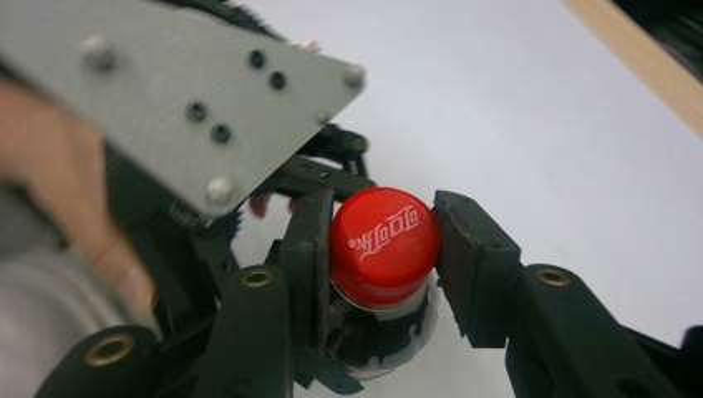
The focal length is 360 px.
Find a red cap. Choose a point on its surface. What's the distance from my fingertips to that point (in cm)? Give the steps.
Where the fingertips would meet: at (379, 226), depth: about 11.2 cm
Red cap: at (383, 226), depth: about 9.4 cm
Forward = object depth - fingertip depth = 9.4 - 11.2 = -1.8 cm
Right of the fingertips: about 0.0 cm
Down from the fingertips: about -0.1 cm
Straight-line distance = sqrt(forward^2 + right^2 + down^2) = sqrt((-1.8)^2 + 0.0^2 + (-0.1)^2) = 1.8 cm
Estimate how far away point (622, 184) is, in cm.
33.6
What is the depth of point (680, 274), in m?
0.297
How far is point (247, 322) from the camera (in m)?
0.060
